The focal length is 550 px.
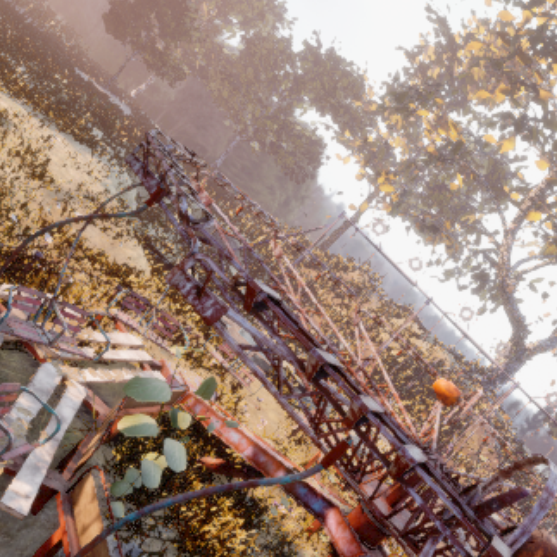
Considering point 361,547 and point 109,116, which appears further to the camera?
point 109,116

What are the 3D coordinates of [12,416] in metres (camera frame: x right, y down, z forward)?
(-2.87, 1.53, 5.99)

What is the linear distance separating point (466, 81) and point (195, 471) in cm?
5616

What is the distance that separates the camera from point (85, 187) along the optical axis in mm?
17286

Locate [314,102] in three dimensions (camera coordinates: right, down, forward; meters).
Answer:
(4.05, -18.38, 61.66)

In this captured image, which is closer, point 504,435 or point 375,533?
point 375,533

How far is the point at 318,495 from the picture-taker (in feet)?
23.7

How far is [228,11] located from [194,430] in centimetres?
6838

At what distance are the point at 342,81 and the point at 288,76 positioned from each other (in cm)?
554

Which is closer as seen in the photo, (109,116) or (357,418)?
(357,418)

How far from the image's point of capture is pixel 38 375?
6996mm

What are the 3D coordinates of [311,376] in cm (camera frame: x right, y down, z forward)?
(16, 48, 258)

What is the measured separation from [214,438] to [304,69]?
179 feet

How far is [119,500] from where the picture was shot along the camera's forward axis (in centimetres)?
727

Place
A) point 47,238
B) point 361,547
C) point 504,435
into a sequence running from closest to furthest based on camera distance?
point 361,547
point 47,238
point 504,435

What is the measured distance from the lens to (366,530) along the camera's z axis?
6.59m

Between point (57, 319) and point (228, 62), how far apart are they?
2431 inches

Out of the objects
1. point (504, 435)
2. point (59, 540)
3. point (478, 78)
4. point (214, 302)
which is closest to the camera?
point (214, 302)

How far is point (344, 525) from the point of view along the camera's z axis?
677cm

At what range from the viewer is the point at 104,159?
20361 mm

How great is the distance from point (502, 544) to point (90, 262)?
12710 millimetres

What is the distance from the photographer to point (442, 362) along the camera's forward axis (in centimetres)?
3380

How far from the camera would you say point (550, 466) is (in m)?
2.68
